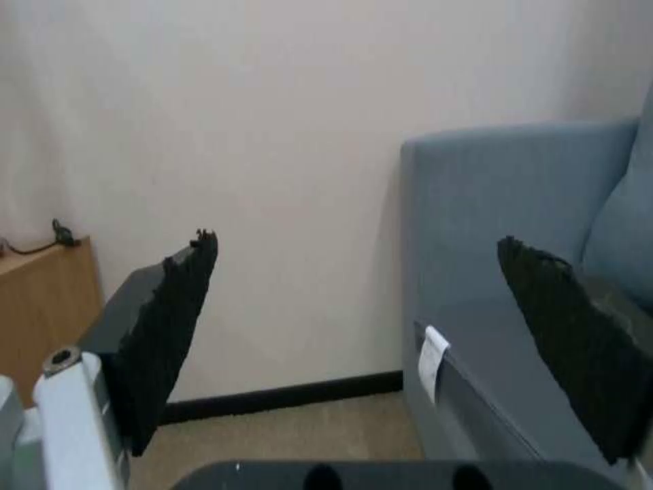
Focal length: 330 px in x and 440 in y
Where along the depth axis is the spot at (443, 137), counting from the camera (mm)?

775 millimetres

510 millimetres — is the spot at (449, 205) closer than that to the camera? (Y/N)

N

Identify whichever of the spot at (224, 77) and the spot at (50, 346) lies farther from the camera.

the spot at (224, 77)

